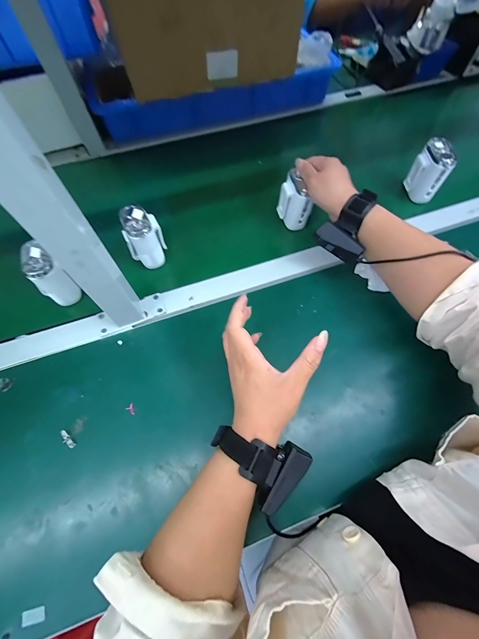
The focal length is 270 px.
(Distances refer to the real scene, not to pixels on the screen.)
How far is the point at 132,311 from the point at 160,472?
205 mm

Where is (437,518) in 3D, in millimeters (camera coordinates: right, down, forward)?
(148, 148, 203)

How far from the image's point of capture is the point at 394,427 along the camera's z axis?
0.330 m

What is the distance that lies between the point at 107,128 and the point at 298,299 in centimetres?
54.6

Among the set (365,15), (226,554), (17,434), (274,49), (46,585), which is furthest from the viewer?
(365,15)

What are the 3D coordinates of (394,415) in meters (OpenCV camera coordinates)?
(0.192, 0.119, 0.336)

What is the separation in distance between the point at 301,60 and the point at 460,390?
74.1 centimetres

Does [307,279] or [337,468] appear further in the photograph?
[307,279]

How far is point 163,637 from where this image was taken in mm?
200

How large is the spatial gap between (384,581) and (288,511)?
0.122m

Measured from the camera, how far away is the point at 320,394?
0.358 m

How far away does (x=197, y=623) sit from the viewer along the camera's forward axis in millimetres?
209

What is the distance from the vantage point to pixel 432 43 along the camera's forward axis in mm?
681

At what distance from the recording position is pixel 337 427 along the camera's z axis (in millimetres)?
341

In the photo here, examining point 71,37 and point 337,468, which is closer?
point 337,468

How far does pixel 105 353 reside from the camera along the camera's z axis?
387mm

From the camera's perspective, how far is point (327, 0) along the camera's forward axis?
0.793 meters

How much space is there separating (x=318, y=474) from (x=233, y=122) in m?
0.740

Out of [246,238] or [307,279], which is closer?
[307,279]

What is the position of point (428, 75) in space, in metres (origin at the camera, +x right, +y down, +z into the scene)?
(0.532, -0.688, 0.767)

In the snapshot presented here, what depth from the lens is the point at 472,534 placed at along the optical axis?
0.623 feet

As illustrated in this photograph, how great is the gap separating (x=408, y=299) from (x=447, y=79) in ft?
2.757

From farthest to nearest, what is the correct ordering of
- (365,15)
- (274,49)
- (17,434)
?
(365,15) > (274,49) > (17,434)
